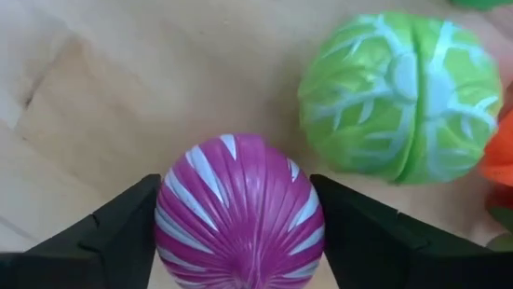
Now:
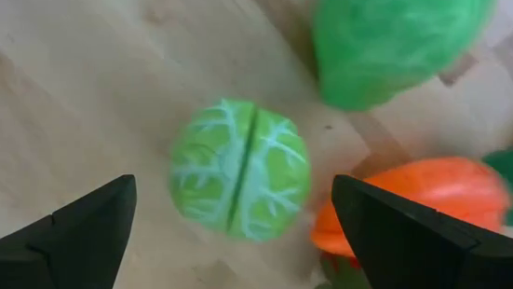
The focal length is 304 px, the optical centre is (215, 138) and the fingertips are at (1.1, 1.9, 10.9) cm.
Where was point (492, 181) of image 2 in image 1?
out of view
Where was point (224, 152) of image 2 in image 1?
[389, 67]
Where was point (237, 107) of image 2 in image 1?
[384, 16]
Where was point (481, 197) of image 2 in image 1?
out of view
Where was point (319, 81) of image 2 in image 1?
out of view
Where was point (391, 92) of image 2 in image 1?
out of view
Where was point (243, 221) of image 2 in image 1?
[429, 151]
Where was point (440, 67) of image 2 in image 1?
out of view
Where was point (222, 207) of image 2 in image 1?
[401, 136]
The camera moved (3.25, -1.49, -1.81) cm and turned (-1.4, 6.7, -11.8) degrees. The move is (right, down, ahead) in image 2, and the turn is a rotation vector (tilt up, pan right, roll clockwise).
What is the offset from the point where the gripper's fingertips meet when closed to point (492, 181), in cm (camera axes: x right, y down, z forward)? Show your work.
Match in image 1: out of view, so can't triangulate
Estimated depth ≈ 11.1 cm
Right of the camera = (x - centre x) · depth / focal length = (492 - 215) · 11.1 / 304 = 10.1 cm
Down from the camera = (y - centre y) · depth / focal length = (181 - 138) · 11.1 / 304 = 1.6 cm
From the fingertips = (right, down, depth) - fingertips = (10.1, 1.6, 11.1) - (1.1, 1.9, 10.9) = (9.0, -0.3, 0.2) cm
If I closed now, would that point be between the fingertips? no
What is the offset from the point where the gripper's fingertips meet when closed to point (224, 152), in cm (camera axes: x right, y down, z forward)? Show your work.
Match in image 1: (389, 67)
Lens distortion: small
Without the rotation = (389, 67) rotated by (1.4, -6.7, 11.8) degrees = (356, 95)
Shift in x = 356 - 224 = 132 px
Pixels from centre = 356 - 215 = 141 px
Depth = (focal length · move right - pixels from centre · move ahead) / shift = (304 · 3.25 - 141 · (-1.81)) / 132 = (988 - (-255.21)) / 132 = 1243.21 / 132 = 9.4 cm
Right of the camera = (x - centre x) · depth / focal length = (224 - 215) · 9.4 / 304 = 0.3 cm
Down from the camera = (y - centre y) · depth / focal length = (152 - 138) · 9.4 / 304 = 0.4 cm
From the fingertips = (right, down, depth) - fingertips = (0.3, 0.4, 9.4) - (1.1, 1.9, 10.9) = (-0.8, -1.5, -1.5) cm
If I closed now, would that point be between the fingertips? no
